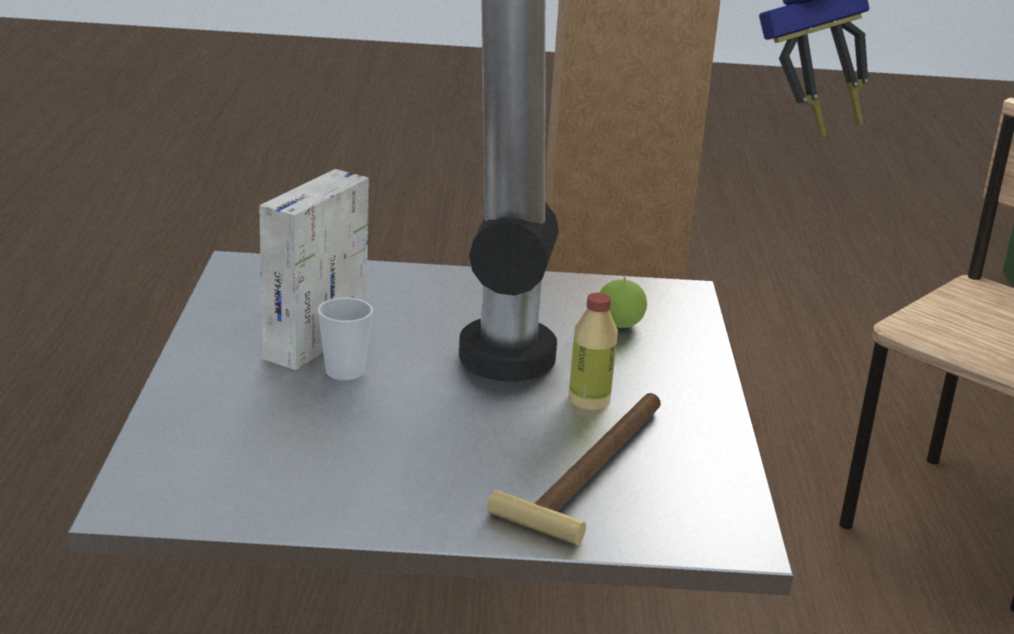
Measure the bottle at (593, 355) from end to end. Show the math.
True size ≈ 15.3 cm
Edges: (588, 409), (599, 292)
Size in pixels = sqrt((599 - 588)^2 + (409 - 292)^2) = 118 px
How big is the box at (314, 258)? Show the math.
True size ≈ 23.6 cm
Edges: (314, 179), (314, 357)
Size in pixels = 357 - 179 = 178 px
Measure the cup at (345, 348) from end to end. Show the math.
True size ≈ 10.8 cm
Edges: (345, 298), (345, 380)
Size in pixels = 380 - 298 = 82 px
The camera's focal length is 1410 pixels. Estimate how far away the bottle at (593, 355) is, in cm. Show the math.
Distance from the camera = focal length * true size / size in pixels = 1410 * 15.3 / 118 = 182.8 cm
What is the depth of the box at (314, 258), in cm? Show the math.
Distance from the camera = focal length * true size / size in pixels = 1410 * 23.6 / 178 = 186.9 cm
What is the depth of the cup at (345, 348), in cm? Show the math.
Distance from the camera = focal length * true size / size in pixels = 1410 * 10.8 / 82 = 185.7 cm
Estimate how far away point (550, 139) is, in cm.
307.2
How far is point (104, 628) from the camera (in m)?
2.50
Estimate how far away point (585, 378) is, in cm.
177.4
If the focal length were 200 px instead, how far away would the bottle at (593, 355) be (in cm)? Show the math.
Distance from the camera = focal length * true size / size in pixels = 200 * 15.3 / 118 = 25.9 cm
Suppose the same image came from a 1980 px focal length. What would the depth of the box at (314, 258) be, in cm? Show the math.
Distance from the camera = focal length * true size / size in pixels = 1980 * 23.6 / 178 = 262.5 cm
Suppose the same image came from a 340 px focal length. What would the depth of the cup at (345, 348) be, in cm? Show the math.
Distance from the camera = focal length * true size / size in pixels = 340 * 10.8 / 82 = 44.8 cm
